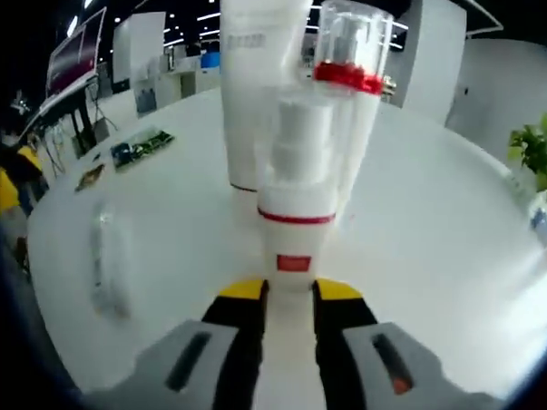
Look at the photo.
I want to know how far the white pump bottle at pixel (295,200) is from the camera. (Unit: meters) ~0.06 m
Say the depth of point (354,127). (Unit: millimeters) ~85 mm
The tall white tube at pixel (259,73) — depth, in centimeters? ~9 cm
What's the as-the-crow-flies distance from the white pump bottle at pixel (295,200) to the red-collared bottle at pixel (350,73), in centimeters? ~7 cm
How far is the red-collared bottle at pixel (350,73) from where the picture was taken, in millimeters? ~68 mm
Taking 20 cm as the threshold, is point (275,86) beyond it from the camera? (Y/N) N
